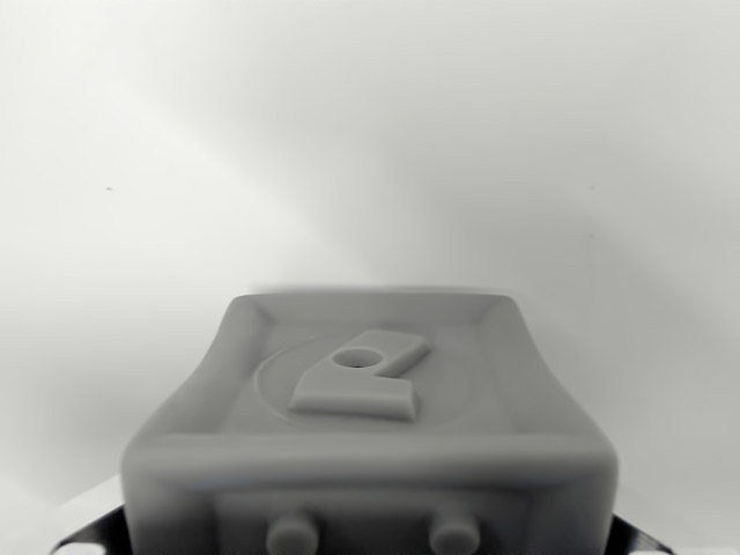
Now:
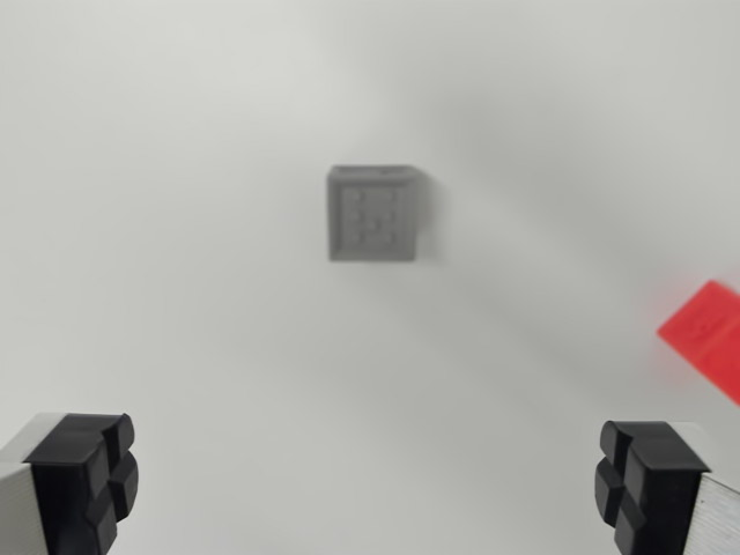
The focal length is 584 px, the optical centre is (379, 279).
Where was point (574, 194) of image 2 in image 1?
out of view
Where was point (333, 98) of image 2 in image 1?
[232, 57]
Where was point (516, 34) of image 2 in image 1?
out of view
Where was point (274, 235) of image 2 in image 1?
[69, 487]
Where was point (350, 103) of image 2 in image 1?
[295, 74]
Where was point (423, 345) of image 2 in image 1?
out of view
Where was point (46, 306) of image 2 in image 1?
out of view
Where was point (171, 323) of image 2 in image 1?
out of view
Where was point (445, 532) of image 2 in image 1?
out of view
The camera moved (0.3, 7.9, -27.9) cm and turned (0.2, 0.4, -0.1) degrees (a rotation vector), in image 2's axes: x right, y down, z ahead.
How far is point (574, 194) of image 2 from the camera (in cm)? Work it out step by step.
In image 1: out of view, so can't triangulate
Depth by eye ≈ 40.4 cm
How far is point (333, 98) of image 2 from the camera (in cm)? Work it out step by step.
In image 1: (232, 57)
Lens distortion: small
Corrected for the turn = (232, 57) rotated by (-0.2, -0.4, 0.1) degrees = (228, 59)
Disparity in x = 228 - 333 = -105 px
Pixels from centre = 228 - 379 = -151 px
Depth = (focal length · move right - pixels from centre · move ahead) / disparity = (584 · 0.3 - (-151) · (-27.9)) / (-105) = (175.2 - 4212.9) / (-105) = -4037.7 / (-105) = 38.5 cm
